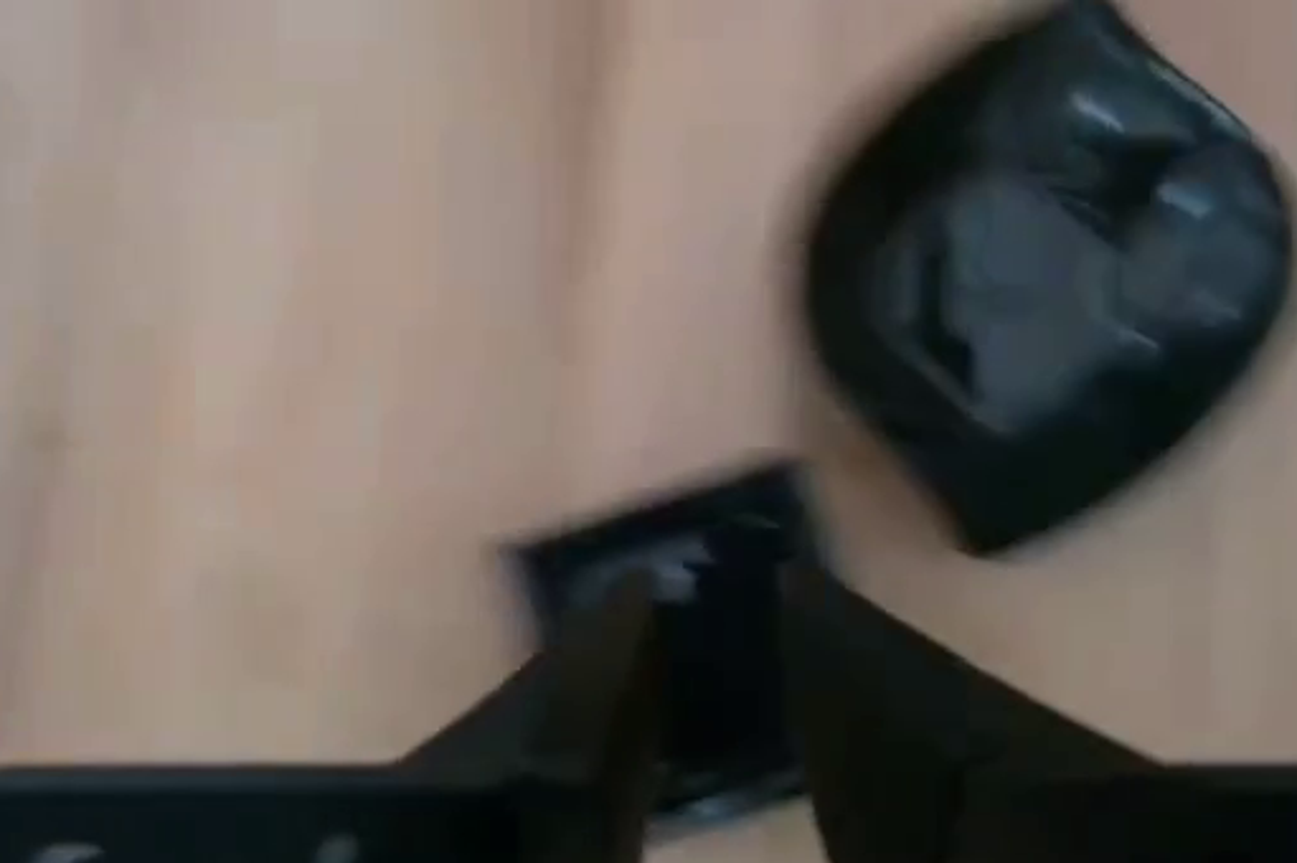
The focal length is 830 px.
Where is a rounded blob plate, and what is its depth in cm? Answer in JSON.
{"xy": [1049, 267], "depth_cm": 14.8}
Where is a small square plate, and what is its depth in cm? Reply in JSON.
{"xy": [681, 549], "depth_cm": 16.6}
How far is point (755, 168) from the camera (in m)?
0.18
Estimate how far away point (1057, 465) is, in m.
0.14
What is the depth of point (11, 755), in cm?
18.4
